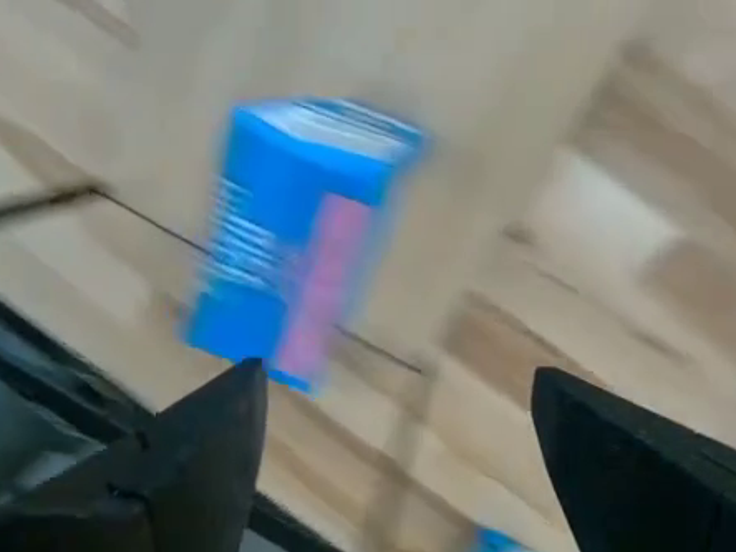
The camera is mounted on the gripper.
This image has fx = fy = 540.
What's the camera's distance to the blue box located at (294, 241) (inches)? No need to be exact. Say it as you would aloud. Six inches.
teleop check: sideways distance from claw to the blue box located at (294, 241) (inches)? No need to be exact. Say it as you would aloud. Left by one inch.
